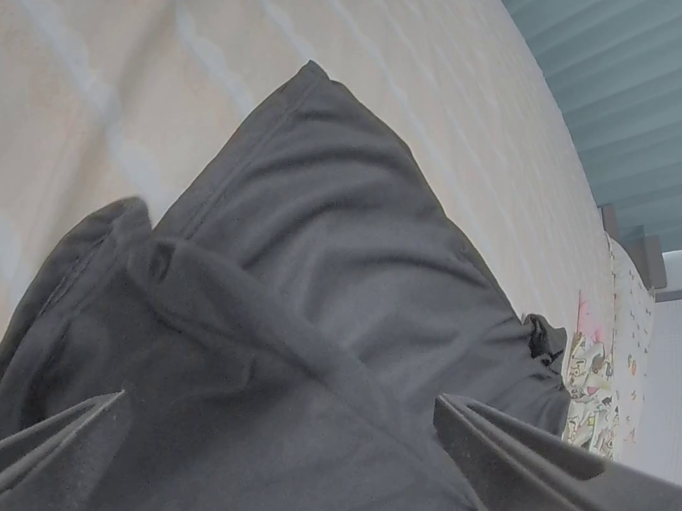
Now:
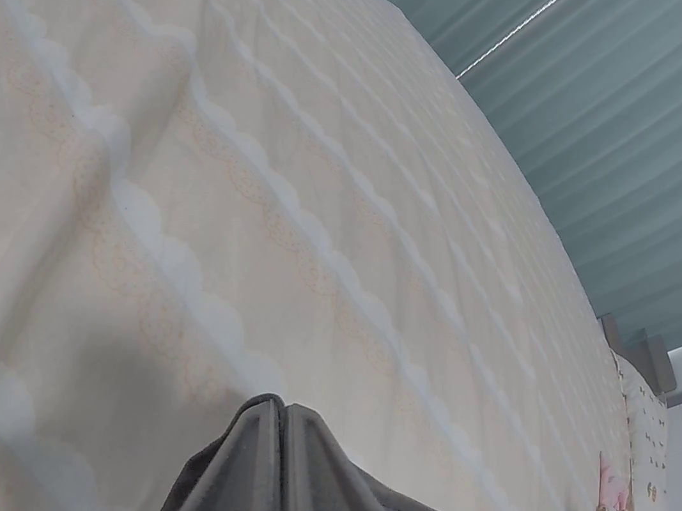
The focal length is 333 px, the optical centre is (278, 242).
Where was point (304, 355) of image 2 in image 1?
[327, 50]
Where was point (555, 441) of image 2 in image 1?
[527, 231]
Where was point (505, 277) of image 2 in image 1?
[485, 93]
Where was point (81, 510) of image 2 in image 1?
[218, 72]
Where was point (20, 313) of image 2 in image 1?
out of view
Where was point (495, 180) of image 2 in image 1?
[489, 35]
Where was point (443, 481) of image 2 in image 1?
[424, 168]
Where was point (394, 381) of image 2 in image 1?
[384, 90]
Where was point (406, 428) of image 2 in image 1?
[394, 119]
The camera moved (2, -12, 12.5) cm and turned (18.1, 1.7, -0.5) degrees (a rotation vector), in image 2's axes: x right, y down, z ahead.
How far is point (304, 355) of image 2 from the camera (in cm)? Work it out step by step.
Match in image 1: (327, 50)
Lens distortion: too large to triangulate
Depth ≈ 14.8 cm
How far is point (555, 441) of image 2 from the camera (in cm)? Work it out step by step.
Match in image 1: (527, 231)
Lens distortion: too large to triangulate
Depth ≈ 28.8 cm
